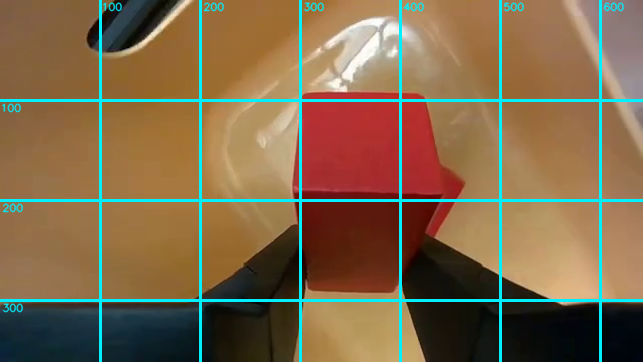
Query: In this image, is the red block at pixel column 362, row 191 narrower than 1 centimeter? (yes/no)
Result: no
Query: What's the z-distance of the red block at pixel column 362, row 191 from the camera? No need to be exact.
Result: approx. 6 centimeters
